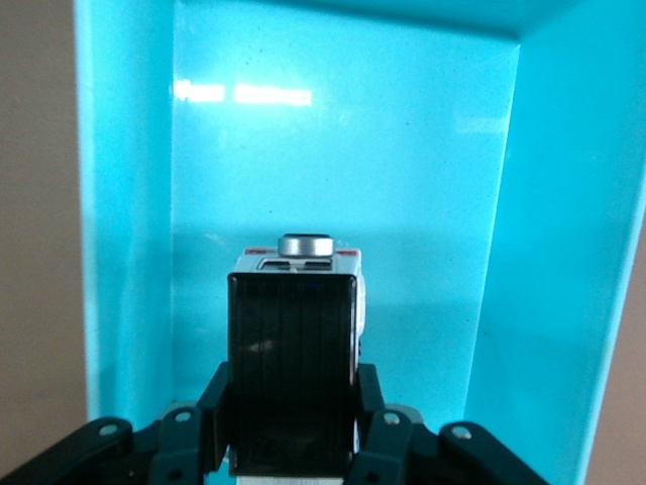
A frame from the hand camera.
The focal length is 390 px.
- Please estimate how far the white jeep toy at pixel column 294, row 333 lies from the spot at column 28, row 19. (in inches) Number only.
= 9.1
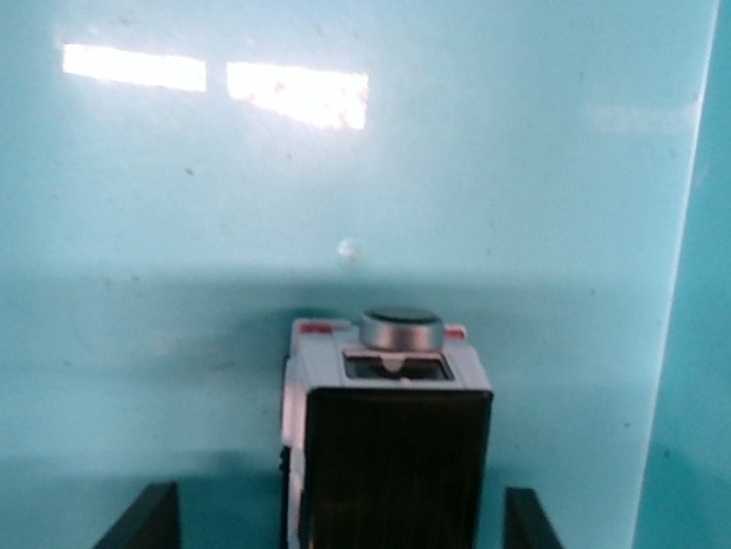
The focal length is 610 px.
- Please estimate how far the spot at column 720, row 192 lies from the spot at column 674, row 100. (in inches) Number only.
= 1.3
